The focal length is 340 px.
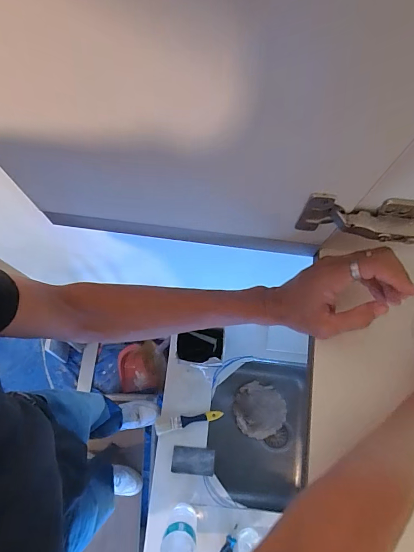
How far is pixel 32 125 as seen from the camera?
266 mm

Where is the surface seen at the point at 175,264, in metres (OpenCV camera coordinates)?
(-0.057, -0.017, 0.595)

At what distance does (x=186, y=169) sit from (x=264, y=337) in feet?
2.288

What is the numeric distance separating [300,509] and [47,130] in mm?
370

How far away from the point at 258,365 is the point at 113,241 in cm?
71.5

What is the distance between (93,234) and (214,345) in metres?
0.483

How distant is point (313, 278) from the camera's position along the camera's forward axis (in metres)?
0.348

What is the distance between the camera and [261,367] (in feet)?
3.627

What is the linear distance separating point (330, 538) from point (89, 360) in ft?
5.651

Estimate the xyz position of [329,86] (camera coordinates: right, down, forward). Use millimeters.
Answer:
(82, -125, 251)

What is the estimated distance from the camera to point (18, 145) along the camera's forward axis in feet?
0.938

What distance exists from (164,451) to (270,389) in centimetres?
42.4

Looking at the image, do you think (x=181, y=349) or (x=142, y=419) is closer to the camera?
(x=181, y=349)

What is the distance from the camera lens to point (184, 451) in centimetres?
85.1

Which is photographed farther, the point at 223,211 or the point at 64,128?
the point at 223,211

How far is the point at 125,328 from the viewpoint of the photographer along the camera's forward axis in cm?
39.3

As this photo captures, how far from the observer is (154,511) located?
79.0 cm

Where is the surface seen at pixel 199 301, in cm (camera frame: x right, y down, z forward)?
(-1.0, 3.2, 40.0)

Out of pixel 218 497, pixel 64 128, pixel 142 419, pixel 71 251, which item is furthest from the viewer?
pixel 142 419

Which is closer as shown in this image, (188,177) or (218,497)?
(188,177)

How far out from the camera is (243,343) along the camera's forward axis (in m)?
0.932

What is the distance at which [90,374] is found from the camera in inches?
69.75

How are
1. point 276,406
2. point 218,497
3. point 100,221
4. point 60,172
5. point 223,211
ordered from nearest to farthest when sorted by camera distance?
point 60,172, point 223,211, point 100,221, point 218,497, point 276,406
